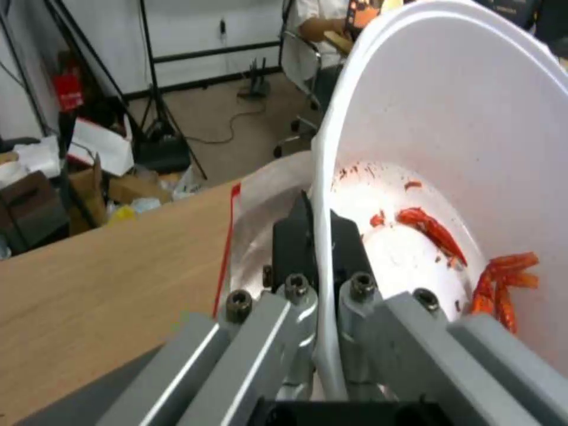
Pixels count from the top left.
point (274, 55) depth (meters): 3.033
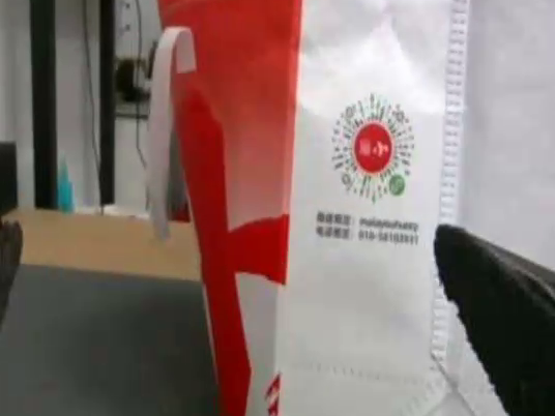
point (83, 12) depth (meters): 1.338
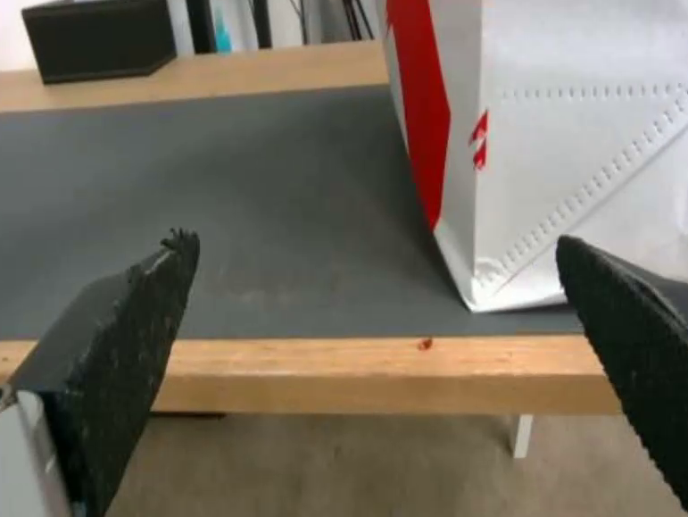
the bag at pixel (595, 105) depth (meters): 0.215
